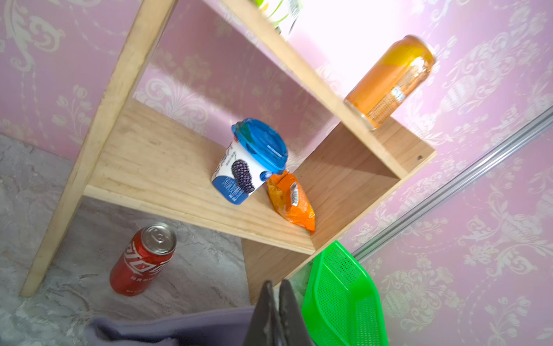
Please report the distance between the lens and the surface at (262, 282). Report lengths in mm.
508 millimetres
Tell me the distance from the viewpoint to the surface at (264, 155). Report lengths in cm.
29.7 centimetres
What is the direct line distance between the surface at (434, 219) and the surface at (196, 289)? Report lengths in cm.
83.9 centimetres
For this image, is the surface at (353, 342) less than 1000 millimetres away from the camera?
yep
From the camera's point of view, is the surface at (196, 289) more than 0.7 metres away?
nope
